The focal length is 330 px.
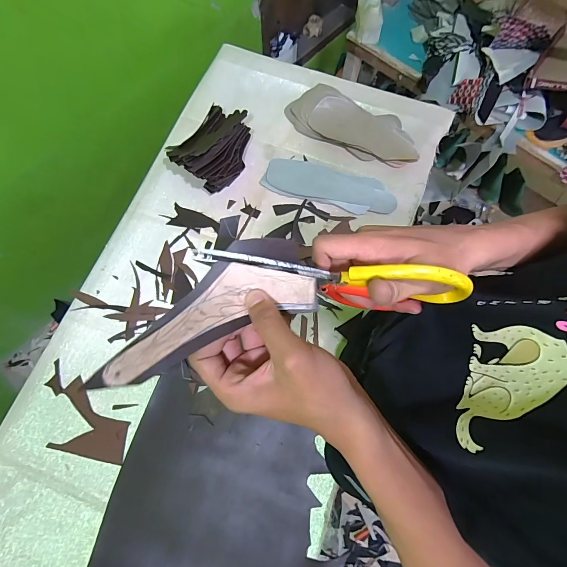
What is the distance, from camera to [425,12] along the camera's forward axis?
1.02m

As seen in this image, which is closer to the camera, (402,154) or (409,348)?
(409,348)

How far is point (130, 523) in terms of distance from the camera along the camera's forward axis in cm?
53.2

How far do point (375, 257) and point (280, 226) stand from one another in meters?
0.47

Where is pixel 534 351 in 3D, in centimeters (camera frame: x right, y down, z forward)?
(17.5, 4.8, 22.9)

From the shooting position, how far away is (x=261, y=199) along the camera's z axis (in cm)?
73.3

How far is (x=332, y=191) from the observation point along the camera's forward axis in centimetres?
73.0

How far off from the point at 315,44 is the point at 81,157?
110.6 cm

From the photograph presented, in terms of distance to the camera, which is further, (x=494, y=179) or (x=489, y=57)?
(x=494, y=179)

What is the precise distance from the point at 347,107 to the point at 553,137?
59.9cm

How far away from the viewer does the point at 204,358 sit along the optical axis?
0.24 metres

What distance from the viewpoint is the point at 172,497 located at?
55.4 centimetres

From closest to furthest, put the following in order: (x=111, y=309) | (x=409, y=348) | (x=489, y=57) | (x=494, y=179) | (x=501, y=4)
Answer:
(x=409, y=348) < (x=111, y=309) < (x=489, y=57) < (x=501, y=4) < (x=494, y=179)

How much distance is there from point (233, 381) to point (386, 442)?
119 millimetres

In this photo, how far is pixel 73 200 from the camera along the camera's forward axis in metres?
1.05

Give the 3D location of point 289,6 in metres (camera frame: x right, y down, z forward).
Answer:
(0.024, -1.082, 1.282)

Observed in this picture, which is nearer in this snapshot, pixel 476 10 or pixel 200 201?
pixel 200 201

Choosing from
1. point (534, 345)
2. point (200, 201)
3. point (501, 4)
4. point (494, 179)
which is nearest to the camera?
point (534, 345)

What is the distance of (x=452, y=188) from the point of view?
1.51 metres

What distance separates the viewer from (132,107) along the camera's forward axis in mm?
1031

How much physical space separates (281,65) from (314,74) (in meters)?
0.09

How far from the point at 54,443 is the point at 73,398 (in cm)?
7.7

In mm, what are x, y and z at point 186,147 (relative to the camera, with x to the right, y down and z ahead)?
(-204, -287, 692)
